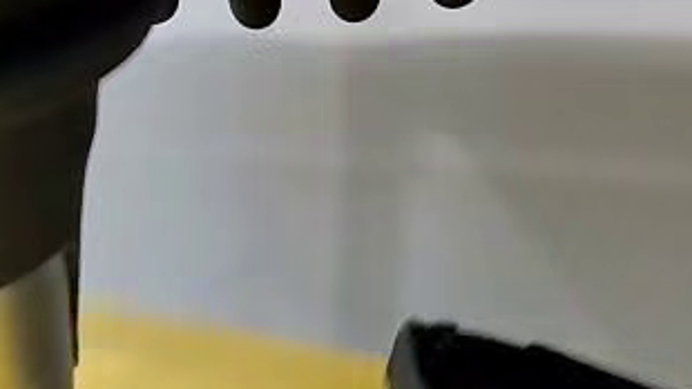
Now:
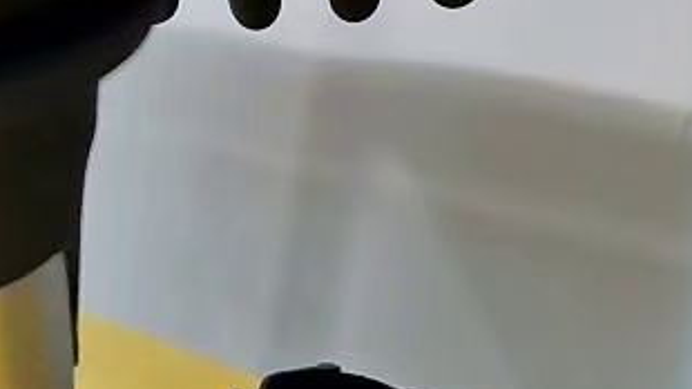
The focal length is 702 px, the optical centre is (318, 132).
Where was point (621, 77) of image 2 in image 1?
[667, 14]
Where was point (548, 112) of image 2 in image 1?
[595, 63]
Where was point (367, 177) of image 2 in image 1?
[416, 158]
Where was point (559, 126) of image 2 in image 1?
[609, 75]
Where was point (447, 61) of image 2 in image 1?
[482, 27]
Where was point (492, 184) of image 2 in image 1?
[547, 145]
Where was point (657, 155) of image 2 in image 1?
out of view
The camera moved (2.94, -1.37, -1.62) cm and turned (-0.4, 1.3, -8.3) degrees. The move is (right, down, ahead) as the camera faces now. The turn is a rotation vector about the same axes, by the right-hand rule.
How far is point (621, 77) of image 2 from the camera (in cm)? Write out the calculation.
Same point in image 1: (667, 14)
Lens distortion: small
Corrected for the turn = (667, 14) rotated by (0.4, -1.3, 8.3) degrees = (661, 60)
Parallax in x = 661 - 621 = 40 px
Pixels from centre = 661 - 318 = 343 px
Depth = (focal length * move right - pixels from centre * move ahead) / parallax = (702 * 2.94 - 343 * (-1.62)) / 40 = (2063.88 - (-555.66)) / 40 = 2619.54 / 40 = 65.5 cm
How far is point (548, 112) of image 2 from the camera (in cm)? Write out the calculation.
Same point in image 1: (595, 63)
Lens distortion: small
Corrected for the turn = (595, 63) rotated by (0.4, -1.3, 8.3) degrees = (584, 98)
Parallax in x = 584 - 548 = 36 px
Pixels from centre = 584 - 318 = 266 px
Depth = (focal length * move right - pixels from centre * move ahead) / parallax = (702 * 2.94 - 266 * (-1.62)) / 36 = (2063.88 - (-430.92)) / 36 = 2494.8 / 36 = 69.3 cm
